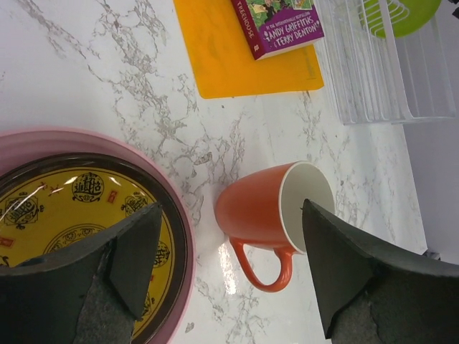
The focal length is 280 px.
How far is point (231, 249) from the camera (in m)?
0.313
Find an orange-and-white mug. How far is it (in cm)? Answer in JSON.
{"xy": [259, 213], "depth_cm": 23.9}
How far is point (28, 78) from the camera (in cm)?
21.2
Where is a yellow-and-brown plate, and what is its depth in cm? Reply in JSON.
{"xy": [59, 200], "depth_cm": 19.9}
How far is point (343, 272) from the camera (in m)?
0.091
